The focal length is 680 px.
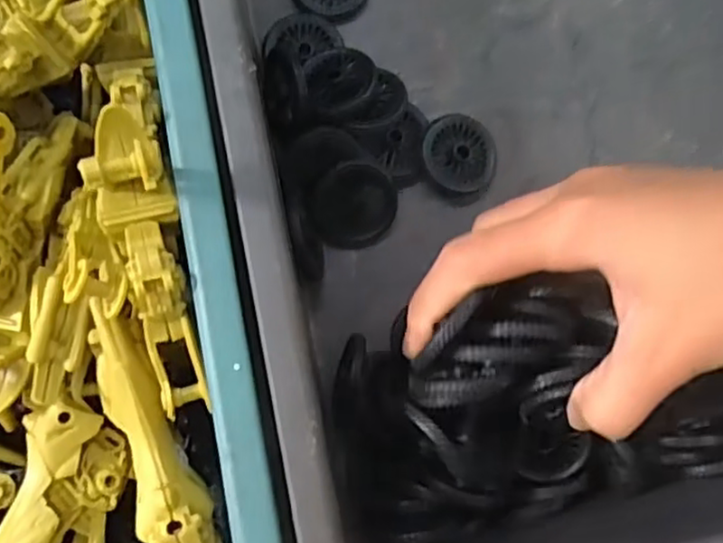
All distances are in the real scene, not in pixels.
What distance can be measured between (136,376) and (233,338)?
4.2 cm

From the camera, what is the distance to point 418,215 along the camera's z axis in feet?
1.066

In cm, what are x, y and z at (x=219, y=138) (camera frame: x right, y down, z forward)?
(-4.6, -4.3, 22.3)

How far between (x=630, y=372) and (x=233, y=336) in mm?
123

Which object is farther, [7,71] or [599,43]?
[599,43]

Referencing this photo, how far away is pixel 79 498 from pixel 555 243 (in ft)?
0.641

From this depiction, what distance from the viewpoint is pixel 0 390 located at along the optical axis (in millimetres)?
246

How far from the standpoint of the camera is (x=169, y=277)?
21.2 centimetres

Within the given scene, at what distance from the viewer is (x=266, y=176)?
0.735 feet

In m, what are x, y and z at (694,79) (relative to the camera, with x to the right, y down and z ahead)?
(0.169, -0.097, 0.346)

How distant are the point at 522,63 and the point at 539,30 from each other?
20 millimetres

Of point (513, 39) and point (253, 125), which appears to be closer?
point (253, 125)

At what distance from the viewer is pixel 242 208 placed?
0.726ft

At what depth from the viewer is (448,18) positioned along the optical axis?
339 millimetres

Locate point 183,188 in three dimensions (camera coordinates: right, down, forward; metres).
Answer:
(-0.057, -0.027, 0.219)

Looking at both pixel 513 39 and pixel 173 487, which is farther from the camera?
pixel 513 39

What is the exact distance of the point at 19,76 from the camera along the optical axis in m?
0.231

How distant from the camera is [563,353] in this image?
9.36 inches

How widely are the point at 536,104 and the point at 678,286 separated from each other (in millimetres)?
163

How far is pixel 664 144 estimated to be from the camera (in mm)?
344

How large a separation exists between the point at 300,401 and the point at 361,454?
0.244 ft

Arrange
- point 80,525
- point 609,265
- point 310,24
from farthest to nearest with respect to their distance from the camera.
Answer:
point 310,24
point 80,525
point 609,265

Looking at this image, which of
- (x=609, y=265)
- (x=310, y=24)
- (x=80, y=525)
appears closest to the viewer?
(x=609, y=265)
